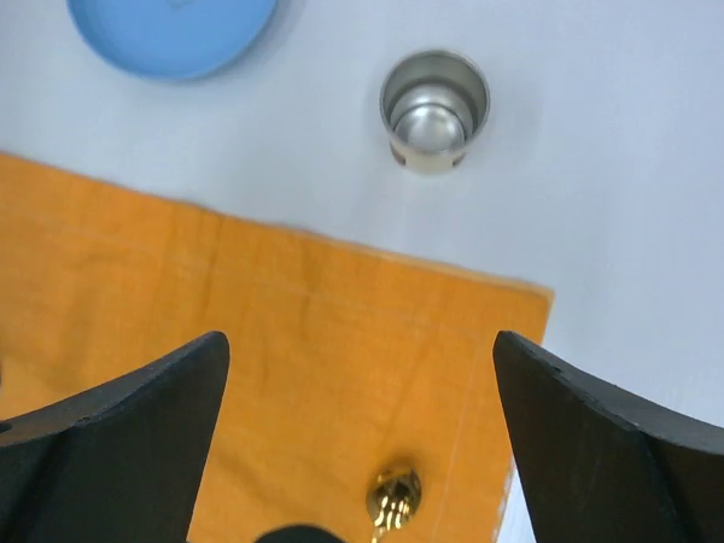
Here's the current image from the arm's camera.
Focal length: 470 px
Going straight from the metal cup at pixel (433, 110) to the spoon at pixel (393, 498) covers 32.5cm.
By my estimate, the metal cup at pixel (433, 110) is 41.1cm from the camera.
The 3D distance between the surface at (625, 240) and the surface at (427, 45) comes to 24.3cm.
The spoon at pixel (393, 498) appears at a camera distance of 36.9cm.
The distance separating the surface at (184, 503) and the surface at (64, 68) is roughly 48.0cm.
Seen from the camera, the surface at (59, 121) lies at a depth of 44.5cm.
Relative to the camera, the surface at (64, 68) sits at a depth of 44.9cm.
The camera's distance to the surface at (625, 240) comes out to 39.4cm.
